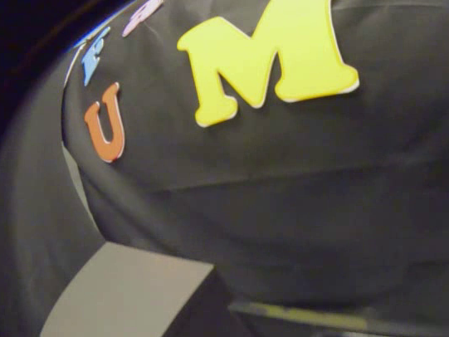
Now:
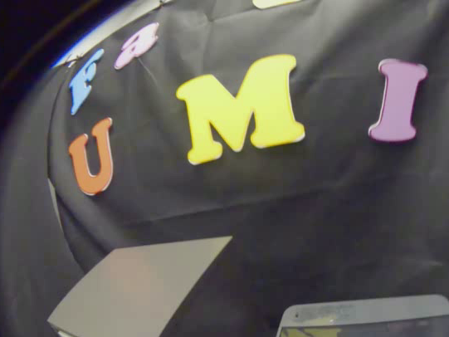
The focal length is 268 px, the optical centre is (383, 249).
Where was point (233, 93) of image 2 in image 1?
[248, 31]
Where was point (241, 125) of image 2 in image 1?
[260, 72]
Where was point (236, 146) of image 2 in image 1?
[256, 100]
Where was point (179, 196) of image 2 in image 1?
[193, 167]
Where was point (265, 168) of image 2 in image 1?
[300, 132]
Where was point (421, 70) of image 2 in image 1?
out of view
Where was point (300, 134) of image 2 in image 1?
[351, 83]
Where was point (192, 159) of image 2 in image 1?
[200, 121]
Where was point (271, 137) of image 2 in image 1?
[306, 86]
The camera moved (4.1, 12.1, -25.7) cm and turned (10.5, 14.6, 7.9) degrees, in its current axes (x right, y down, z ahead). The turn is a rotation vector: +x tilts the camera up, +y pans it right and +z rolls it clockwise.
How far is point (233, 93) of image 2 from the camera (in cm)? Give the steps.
In image 1: (248, 31)
Lens distortion: too large to triangulate
Depth ≈ 51.0 cm
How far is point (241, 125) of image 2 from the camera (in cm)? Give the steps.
In image 1: (260, 72)
Lens distortion: too large to triangulate
Depth ≈ 57.2 cm
